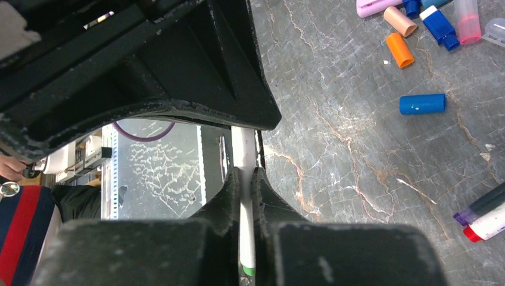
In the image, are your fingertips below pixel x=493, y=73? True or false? True
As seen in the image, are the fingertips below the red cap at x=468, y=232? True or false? False
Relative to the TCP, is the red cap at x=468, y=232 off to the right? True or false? True
